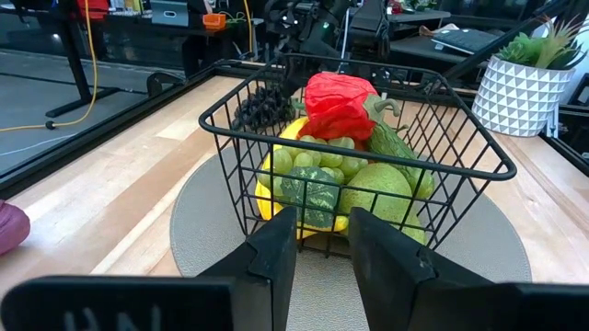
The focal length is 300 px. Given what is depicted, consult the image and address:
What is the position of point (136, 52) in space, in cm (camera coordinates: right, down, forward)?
(-183.5, -132.3, 337.6)

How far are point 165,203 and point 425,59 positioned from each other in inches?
33.49

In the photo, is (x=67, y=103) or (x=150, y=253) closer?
(x=150, y=253)

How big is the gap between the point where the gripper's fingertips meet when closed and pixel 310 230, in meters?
0.160

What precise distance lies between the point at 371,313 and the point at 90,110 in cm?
309.2

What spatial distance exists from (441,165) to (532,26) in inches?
22.24

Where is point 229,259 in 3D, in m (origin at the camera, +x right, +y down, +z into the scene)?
(-0.015, 0.020, 0.067)

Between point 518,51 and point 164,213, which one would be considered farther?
point 518,51

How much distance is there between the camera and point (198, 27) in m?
2.014

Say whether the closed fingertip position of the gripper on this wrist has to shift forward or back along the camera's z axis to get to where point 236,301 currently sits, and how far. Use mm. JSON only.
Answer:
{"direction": "back", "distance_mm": 70}

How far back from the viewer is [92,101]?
8.682ft

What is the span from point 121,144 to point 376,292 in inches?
18.25

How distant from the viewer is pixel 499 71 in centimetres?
53.3

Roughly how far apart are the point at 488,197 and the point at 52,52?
4646mm

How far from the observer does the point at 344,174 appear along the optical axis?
0.290 metres

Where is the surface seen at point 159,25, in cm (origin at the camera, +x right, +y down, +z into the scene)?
(-92.2, -96.1, 198.0)

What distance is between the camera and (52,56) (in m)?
3.537

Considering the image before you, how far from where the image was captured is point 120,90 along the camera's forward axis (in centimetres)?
285.2

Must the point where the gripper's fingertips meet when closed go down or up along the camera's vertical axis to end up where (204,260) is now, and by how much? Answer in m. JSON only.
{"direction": "down", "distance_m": 0.065}

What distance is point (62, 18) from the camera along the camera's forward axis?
6.596ft

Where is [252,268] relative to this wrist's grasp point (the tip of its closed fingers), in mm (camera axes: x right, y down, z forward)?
(-19, 2, -48)

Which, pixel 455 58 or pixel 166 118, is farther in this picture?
pixel 455 58

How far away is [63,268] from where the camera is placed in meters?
0.255

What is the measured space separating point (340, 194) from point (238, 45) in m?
2.707

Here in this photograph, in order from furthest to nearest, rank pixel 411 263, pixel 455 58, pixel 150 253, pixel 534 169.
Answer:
pixel 455 58 > pixel 534 169 > pixel 150 253 > pixel 411 263

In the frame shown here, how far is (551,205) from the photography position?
37.5 cm

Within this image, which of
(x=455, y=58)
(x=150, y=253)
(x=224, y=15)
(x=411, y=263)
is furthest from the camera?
(x=224, y=15)
